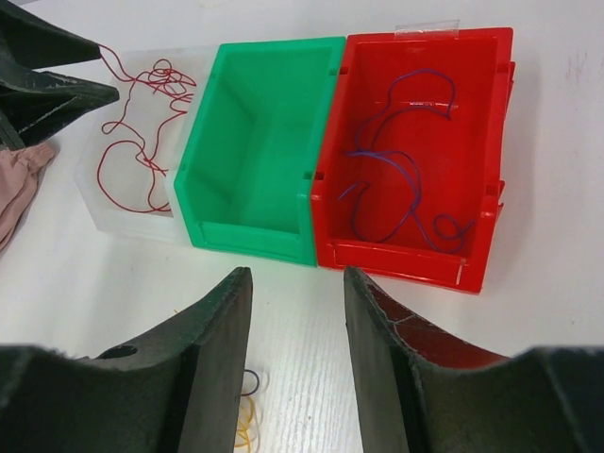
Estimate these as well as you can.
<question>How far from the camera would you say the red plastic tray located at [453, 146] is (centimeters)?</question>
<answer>34.3 centimeters</answer>
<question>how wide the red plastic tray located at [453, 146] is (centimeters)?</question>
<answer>11.8 centimeters</answer>
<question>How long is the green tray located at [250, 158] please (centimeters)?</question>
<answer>18.1 centimeters</answer>
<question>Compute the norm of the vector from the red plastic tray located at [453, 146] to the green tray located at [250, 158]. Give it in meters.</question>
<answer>0.191 meters</answer>
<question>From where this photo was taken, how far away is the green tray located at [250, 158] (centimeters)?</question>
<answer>41.0 centimeters</answer>
